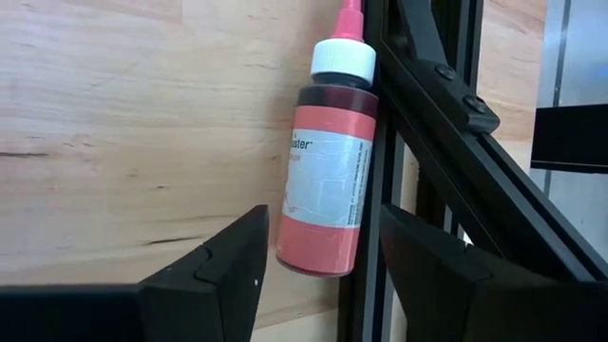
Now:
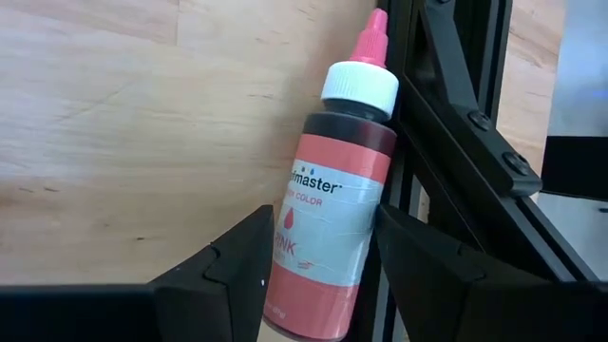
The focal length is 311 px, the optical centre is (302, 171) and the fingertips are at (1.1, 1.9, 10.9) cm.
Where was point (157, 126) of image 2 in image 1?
[170, 93]
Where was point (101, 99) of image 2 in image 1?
[123, 70]
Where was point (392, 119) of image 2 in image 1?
[373, 84]
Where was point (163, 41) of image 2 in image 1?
[170, 20]
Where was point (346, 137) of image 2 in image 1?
[334, 104]
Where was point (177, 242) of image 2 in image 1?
[192, 191]
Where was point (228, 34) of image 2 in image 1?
[223, 12]
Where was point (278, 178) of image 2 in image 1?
[276, 137]
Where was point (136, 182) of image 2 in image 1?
[156, 140]
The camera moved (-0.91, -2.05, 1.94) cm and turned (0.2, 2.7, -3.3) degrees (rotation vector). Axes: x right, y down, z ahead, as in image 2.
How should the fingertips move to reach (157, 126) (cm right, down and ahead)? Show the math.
In image 1: (170, 93)
Lens distortion: small
Without the rotation = (170, 93) rotated by (-0.2, -2.7, 3.3) degrees = (157, 84)
Parallax in y = 84 - 126 = -42 px
Pixels from centre = 84 - 171 = -87 px
Depth = (focal length × move down - pixels from centre × move ahead) / parallax = (311 × (-2.05) - (-87) × 1.94) / (-42) = (-637.55 - (-168.78)) / (-42) = -468.77 / (-42) = 11.2 cm
Right of the camera = (x - centre x) × depth / focal length = (157 - 302) × 11.2 / 311 = -5.2 cm
Down from the camera = (y - centre y) × depth / focal length = (126 - 171) × 11.2 / 311 = -1.6 cm
From the fingertips = (right, down, depth) - fingertips = (-5.2, -1.6, 11.2) - (1.1, 1.9, 10.9) = (-6.3, -3.5, 0.3) cm
Would the fingertips close on that exact spot? no
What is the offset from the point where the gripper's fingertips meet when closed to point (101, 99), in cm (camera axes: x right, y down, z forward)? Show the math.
In image 1: (123, 70)
Lens distortion: small
Without the rotation = (123, 70) rotated by (-0.2, -2.7, 3.3) degrees = (110, 57)
Parallax in y = 57 - 99 = -42 px
Pixels from centre = 57 - 171 = -114 px
Depth = (focal length × move down - pixels from centre × move ahead) / parallax = (311 × (-2.05) - (-114) × 1.94) / (-42) = (-637.55 - (-221.16)) / (-42) = -416.39 / (-42) = 9.9 cm
Right of the camera = (x - centre x) × depth / focal length = (101 - 302) × 9.9 / 311 = -6.4 cm
Down from the camera = (y - centre y) × depth / focal length = (99 - 171) × 9.9 / 311 = -2.3 cm
From the fingertips = (right, down, depth) - fingertips = (-6.4, -2.3, 9.9) - (1.1, 1.9, 10.9) = (-7.5, -4.2, -1.0) cm
Would the fingertips close on that exact spot? no
